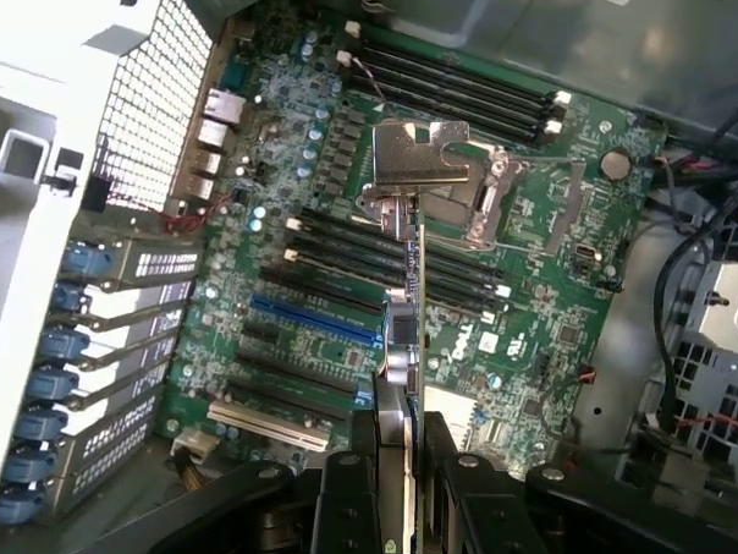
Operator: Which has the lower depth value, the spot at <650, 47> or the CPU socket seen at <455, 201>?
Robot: The spot at <650, 47> is the nearer one.
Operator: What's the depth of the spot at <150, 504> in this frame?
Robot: About 27.8 cm from the camera.
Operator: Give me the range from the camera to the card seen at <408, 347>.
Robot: I'd estimate 14.8 cm.
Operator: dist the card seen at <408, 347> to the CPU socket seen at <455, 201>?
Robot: About 20.6 cm, straight-line.
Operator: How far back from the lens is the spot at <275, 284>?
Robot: Its depth is about 33.8 cm.
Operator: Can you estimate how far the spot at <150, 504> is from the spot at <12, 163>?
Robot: approx 23.9 cm
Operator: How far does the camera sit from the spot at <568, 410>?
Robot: Its depth is about 34.3 cm.
